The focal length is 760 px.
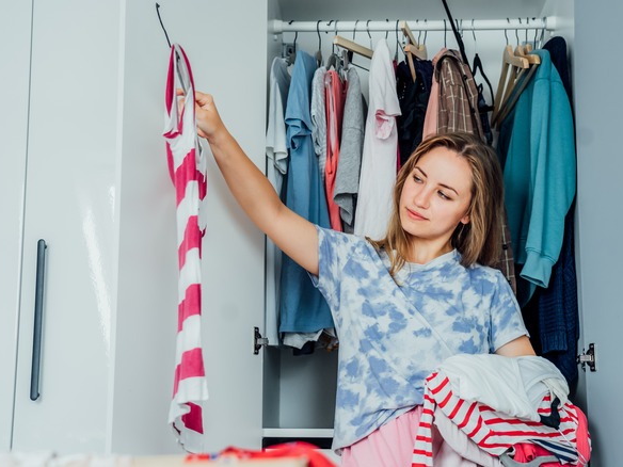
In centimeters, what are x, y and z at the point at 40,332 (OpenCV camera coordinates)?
(-60, 22, 169)

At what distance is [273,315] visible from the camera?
7.08ft

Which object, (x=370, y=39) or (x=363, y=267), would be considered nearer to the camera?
(x=363, y=267)

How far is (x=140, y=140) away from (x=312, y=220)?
885 mm

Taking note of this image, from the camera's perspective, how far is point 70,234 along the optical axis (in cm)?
173

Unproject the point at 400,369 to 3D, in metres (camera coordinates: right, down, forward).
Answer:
(0.19, 0.29, 1.62)

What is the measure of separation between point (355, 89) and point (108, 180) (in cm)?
85

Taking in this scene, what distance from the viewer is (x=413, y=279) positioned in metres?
1.74

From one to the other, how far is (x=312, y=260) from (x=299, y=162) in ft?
1.61

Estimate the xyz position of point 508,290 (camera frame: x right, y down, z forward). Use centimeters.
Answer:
(46, 13, 177)

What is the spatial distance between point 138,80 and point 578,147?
4.10 feet

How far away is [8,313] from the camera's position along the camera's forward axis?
1717 millimetres

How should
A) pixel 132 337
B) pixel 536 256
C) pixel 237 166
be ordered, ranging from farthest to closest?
pixel 536 256 > pixel 237 166 > pixel 132 337

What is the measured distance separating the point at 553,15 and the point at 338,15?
0.76m

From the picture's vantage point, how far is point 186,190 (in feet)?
4.72

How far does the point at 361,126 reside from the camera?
7.36 feet

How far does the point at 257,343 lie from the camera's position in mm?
2025

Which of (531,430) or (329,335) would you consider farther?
(329,335)

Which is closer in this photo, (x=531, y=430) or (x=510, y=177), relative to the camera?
(x=531, y=430)

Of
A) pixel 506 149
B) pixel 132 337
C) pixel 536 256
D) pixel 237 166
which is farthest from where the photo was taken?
pixel 506 149

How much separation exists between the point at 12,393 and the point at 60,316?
198mm

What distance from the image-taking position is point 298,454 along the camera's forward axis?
0.67 m

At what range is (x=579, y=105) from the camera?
81.8 inches
